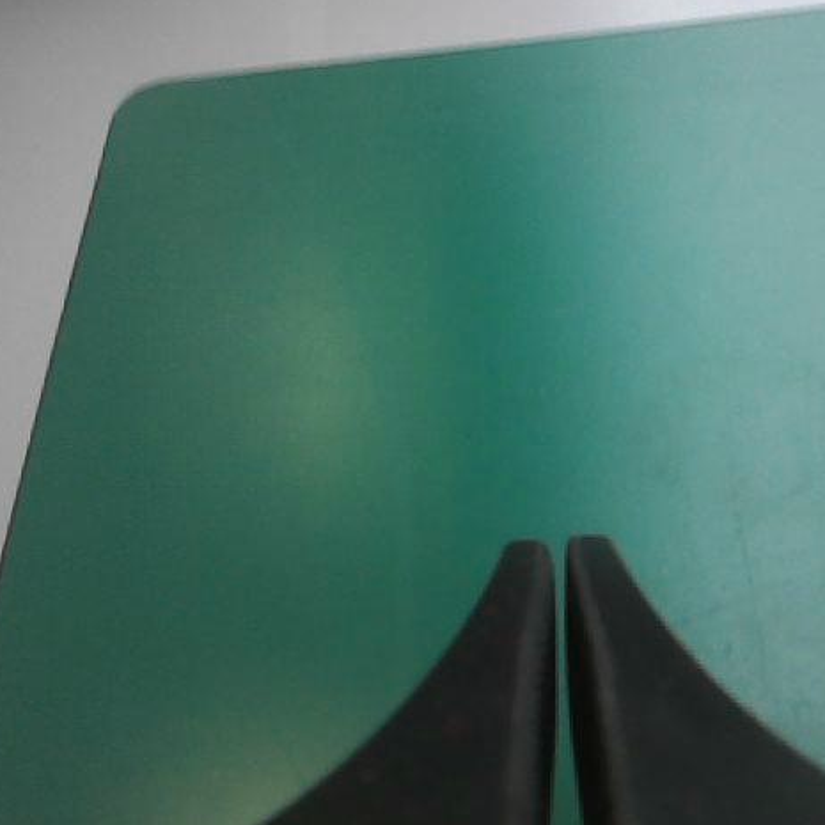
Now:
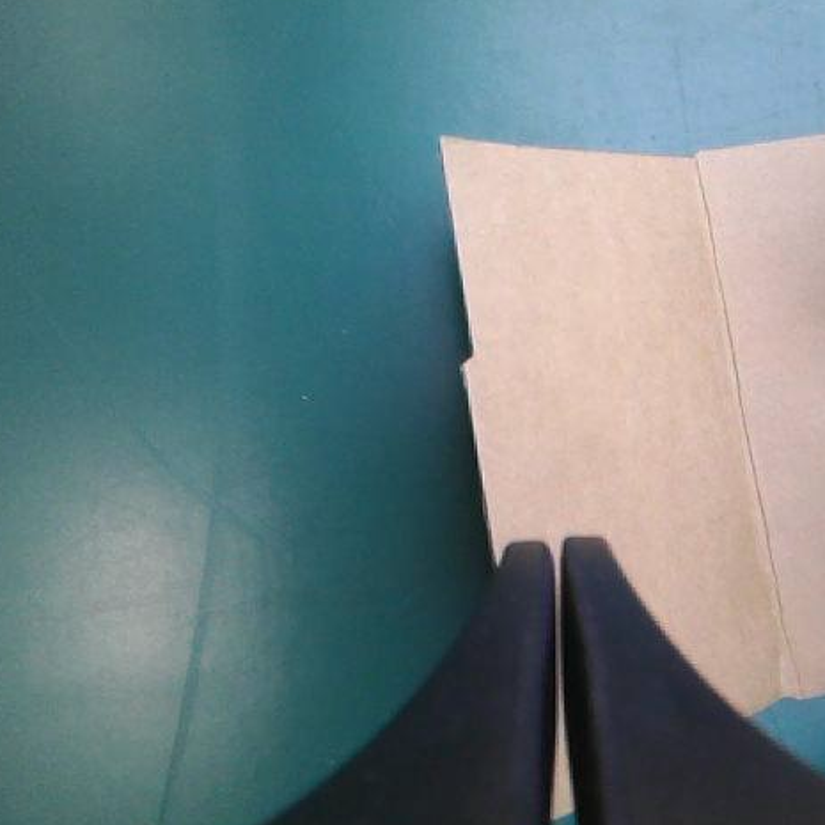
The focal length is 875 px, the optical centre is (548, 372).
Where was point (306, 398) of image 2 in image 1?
hidden
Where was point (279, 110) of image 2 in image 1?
[430, 575]
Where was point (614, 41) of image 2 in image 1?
[677, 520]
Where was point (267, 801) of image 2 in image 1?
out of view
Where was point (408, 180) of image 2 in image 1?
hidden
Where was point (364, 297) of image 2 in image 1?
hidden
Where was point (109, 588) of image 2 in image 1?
out of view
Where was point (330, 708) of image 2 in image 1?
out of view
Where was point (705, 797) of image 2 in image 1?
on the gripper
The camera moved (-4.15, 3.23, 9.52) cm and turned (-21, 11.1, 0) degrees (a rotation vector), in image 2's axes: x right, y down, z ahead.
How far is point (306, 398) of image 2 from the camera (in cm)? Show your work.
Match in image 1: hidden, so can't triangulate
Depth ≈ 28.4 cm
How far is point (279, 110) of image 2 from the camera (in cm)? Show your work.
Match in image 1: (430, 575)
Lens distortion: small
Without the rotation = (430, 575) rotated by (21, -11.1, 0) degrees = (252, 251)
Parallax in y = 251 - 110 = 141 px
Pixels from centre = 251 - 372 = -121 px
Depth = (focal length × move down - pixels from centre × move ahead) / parallax = (875 × 3.23 - (-121) × 9.52) / 141 = (2826.25 - (-1151.92)) / 141 = 3978.17 / 141 = 28.2 cm
